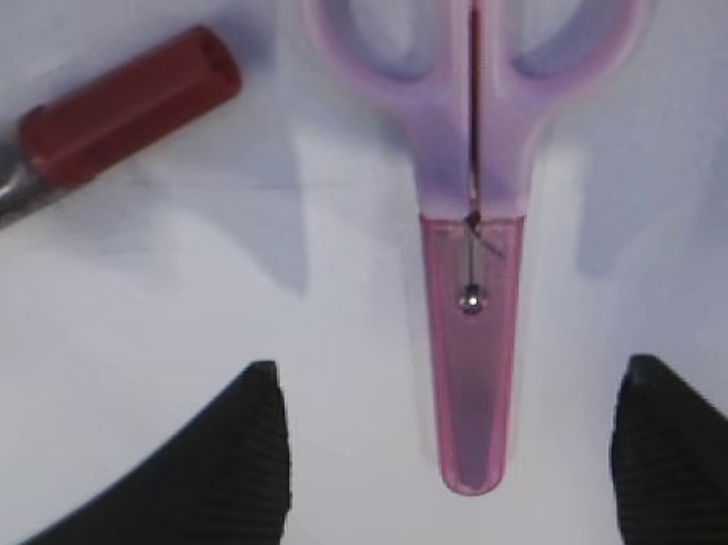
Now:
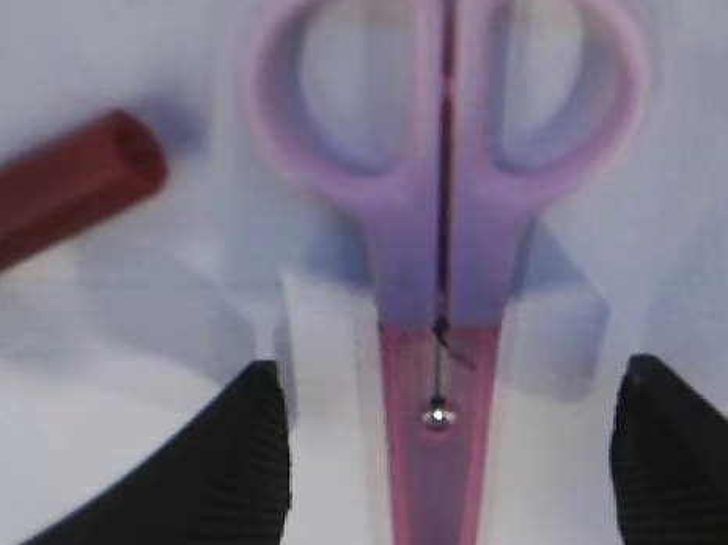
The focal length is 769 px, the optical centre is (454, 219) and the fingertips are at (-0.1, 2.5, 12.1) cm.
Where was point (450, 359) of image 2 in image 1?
[482, 248]
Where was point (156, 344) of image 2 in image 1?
[232, 239]
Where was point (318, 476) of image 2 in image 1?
[369, 358]
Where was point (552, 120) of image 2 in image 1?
[566, 30]
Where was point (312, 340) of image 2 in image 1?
[364, 233]
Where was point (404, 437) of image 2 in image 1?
[443, 320]
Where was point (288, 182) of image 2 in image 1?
[341, 89]
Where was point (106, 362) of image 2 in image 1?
[189, 254]
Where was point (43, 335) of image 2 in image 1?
[137, 226]
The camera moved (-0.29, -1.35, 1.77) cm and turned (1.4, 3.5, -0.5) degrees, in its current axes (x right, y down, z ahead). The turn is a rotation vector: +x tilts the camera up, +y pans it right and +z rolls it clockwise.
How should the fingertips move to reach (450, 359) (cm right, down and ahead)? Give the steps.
In image 1: (482, 248)
Lens distortion: small
Corrected for the turn = (482, 248) rotated by (-1.4, -3.5, 0.5) degrees = (435, 267)
Shift in y = 267 - 359 = -92 px
Pixels from centre = 267 - 219 = 48 px
Depth = (focal length * move down - pixels from centre * move ahead) / shift = (769 * (-1.35) - 48 * 1.77) / (-92) = (-1038.15 - 84.96) / (-92) = -1123.11 / (-92) = 12.2 cm
Right of the camera = (x - centre x) * depth / focal length = (450 - 454) * 12.2 / 769 = -0.1 cm
Down from the camera = (y - centre y) * depth / focal length = (359 - 219) * 12.2 / 769 = 2.2 cm
From the fingertips = (right, down, depth) - fingertips = (-0.1, 2.2, 12.2) - (-0.1, 2.5, 12.1) = (0.0, -0.3, 0.1) cm
Would the fingertips close on that exact spot? yes
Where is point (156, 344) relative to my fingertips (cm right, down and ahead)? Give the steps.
In image 1: (232, 239)
Lens distortion: small
Corrected for the turn = (232, 239) rotated by (-1.4, -3.5, 0.5) degrees = (180, 256)
Shift in y = 256 - 344 = -88 px
Pixels from centre = 256 - 219 = 37 px
Depth = (focal length * move down - pixels from centre * move ahead) / shift = (769 * (-1.35) - 37 * 1.77) / (-88) = (-1038.15 - 65.49) / (-88) = -1103.64 / (-88) = 12.5 cm
Right of the camera = (x - centre x) * depth / focal length = (156 - 454) * 12.5 / 769 = -4.8 cm
Down from the camera = (y - centre y) * depth / focal length = (344 - 219) * 12.5 / 769 = 2.0 cm
From the fingertips = (right, down, depth) - fingertips = (-4.8, 2.0, 12.5) - (-0.1, 2.5, 12.1) = (-4.7, -0.5, 0.4) cm
Would the fingertips close on that exact spot? maybe
